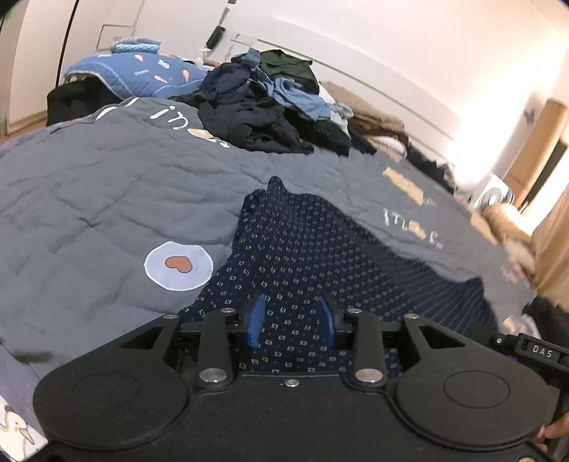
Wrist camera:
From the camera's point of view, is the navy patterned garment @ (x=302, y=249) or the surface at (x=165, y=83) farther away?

the surface at (x=165, y=83)

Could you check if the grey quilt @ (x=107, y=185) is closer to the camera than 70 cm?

yes

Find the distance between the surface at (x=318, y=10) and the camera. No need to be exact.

133 cm

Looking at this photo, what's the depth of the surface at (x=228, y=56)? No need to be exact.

156 cm

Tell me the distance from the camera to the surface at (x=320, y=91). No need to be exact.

98 cm

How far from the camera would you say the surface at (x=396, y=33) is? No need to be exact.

134 cm

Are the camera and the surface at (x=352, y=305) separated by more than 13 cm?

yes

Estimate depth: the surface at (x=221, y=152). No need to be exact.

48 cm

